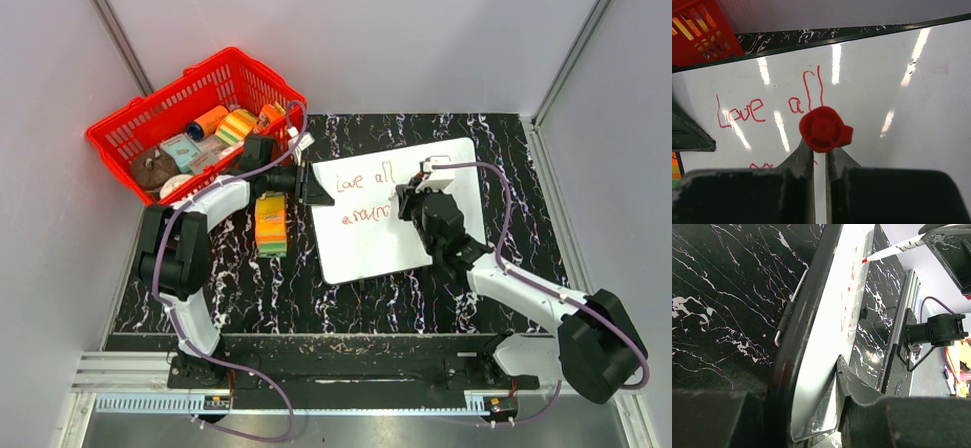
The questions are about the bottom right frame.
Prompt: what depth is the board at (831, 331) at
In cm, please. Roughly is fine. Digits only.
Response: 11

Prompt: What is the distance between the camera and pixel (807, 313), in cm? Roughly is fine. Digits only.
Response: 8

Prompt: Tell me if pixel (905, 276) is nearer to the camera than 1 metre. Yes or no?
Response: yes

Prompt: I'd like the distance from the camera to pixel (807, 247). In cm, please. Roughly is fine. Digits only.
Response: 34

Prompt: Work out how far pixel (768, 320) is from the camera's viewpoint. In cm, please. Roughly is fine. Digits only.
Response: 27

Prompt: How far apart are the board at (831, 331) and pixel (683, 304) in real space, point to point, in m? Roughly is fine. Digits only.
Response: 0.19

